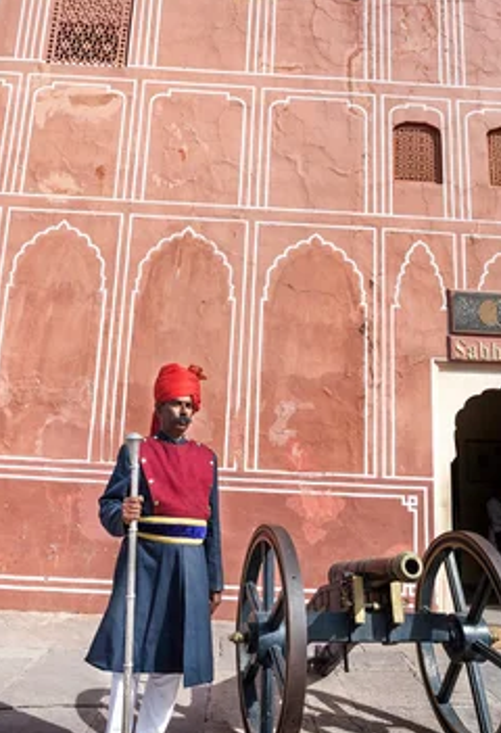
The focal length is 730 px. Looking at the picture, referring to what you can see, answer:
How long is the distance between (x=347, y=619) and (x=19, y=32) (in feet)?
26.5

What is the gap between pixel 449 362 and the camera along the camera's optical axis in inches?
316

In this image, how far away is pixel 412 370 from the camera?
8002 millimetres

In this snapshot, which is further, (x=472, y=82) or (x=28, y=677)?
(x=472, y=82)

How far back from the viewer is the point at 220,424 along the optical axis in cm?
786

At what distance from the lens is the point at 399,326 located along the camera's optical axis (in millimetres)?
8092

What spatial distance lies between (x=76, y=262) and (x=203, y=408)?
2.20 metres

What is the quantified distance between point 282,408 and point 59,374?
243cm

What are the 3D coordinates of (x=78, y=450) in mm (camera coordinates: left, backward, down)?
(1794, -7808, 854)

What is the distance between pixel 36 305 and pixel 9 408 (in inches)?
44.9

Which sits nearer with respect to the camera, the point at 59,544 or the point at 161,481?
the point at 161,481

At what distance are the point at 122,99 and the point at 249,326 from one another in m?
3.21

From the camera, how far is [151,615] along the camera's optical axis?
346 centimetres

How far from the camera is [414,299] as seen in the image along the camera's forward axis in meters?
8.13

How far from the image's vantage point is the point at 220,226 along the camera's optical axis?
8.28 m

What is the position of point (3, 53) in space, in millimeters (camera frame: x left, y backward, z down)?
(3031, -8712, -3836)

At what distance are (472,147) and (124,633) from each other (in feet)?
23.6

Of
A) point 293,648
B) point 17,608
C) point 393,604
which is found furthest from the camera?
point 17,608

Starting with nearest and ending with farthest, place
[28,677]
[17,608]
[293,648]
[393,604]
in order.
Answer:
[293,648] < [393,604] < [28,677] < [17,608]

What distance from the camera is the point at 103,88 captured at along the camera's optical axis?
861cm

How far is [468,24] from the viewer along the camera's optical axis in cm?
887

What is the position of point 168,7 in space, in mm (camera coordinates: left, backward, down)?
(1048, -8883, -4543)

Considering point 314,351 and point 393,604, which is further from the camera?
point 314,351
